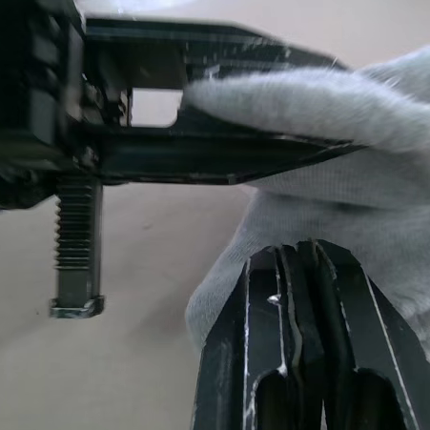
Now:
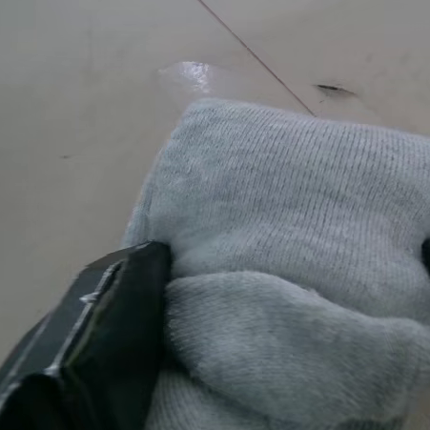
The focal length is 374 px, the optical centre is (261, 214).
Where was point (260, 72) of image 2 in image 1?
hidden
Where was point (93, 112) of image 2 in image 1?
[177, 203]
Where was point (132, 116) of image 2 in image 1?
[208, 203]
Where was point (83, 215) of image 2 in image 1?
[180, 278]
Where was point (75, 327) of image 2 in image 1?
on the gripper
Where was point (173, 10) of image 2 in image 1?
hidden
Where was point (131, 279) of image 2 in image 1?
on the gripper
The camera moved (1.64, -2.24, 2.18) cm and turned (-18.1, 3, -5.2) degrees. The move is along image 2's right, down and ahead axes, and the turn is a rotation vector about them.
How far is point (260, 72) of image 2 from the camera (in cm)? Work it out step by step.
Same point in image 1: hidden, so can't triangulate
Estimated depth ≈ 13.7 cm
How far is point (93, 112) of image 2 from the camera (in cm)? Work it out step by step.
Same point in image 1: (177, 203)
Lens distortion: small
Corrected for the turn = (177, 203) rotated by (18.1, -3, 5.2) degrees = (157, 69)
Disparity in x = 157 − 93 = 64 px
Pixels from centre = 157 − 261 = -104 px
Depth = (focal length × move right − pixels from centre × move ahead) ÷ disparity = (374 × 1.64 − (-104) × 2.18) ÷ 64 = (613.36 − (-226.72)) ÷ 64 = 840.08 ÷ 64 = 13.1 cm
